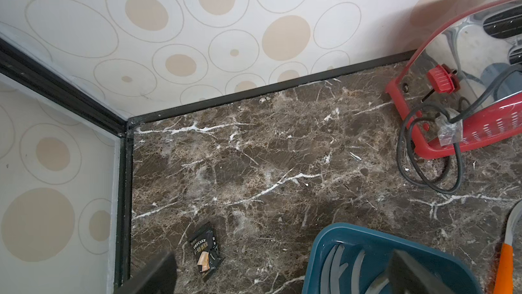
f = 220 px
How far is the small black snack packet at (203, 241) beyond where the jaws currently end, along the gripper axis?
20.8cm
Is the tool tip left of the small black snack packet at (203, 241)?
nope
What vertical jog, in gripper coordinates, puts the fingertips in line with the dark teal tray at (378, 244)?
down by 22.6cm
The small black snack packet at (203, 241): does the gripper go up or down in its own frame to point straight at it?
down
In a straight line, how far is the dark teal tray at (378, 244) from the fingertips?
33.8cm
